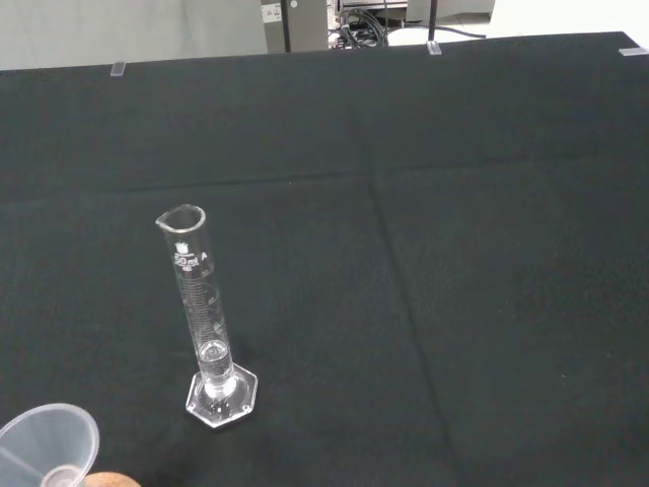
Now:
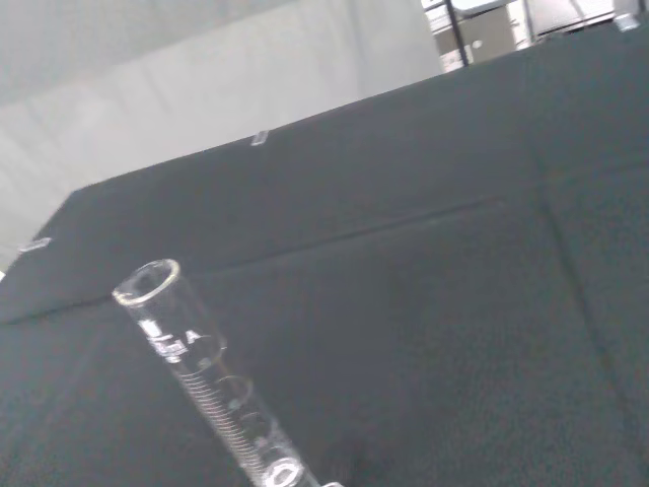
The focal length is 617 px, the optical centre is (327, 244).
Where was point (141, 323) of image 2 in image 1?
[178, 244]
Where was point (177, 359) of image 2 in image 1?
[190, 269]
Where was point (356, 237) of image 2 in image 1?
[228, 184]
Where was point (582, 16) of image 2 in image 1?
[383, 0]
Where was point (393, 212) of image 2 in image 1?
[258, 169]
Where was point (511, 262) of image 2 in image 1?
[347, 223]
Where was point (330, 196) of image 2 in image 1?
[200, 143]
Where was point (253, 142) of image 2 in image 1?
[111, 72]
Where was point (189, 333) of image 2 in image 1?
[203, 254]
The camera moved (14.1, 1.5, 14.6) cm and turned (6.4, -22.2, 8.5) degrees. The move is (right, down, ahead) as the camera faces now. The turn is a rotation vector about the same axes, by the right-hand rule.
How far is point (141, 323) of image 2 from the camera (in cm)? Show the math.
Same point in image 1: (178, 244)
Lens distortion: small
Without the rotation = (178, 244) rotated by (-6.4, 22.2, -8.5) degrees = (427, 317)
Disparity in x = 427 − 141 = 286 px
Pixels from centre = 427 − 327 = 100 px
Depth = (focal length × move right − pixels from centre × move ahead) / disparity = (617 × 14.1 − 100 × 14.6) / 286 = (8699.7 − 1460) / 286 = 7239.7 / 286 = 25.3 cm
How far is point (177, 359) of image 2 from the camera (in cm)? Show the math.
Same point in image 1: (190, 269)
Lens distortion: small
Without the rotation = (190, 269) rotated by (-6.4, 22.2, -8.5) degrees = (442, 341)
Disparity in x = 442 − 177 = 265 px
Pixels from centre = 442 − 327 = 115 px
Depth = (focal length × move right − pixels from centre × move ahead) / disparity = (617 × 14.1 − 115 × 14.6) / 265 = (8699.7 − 1679) / 265 = 7020.7 / 265 = 26.5 cm
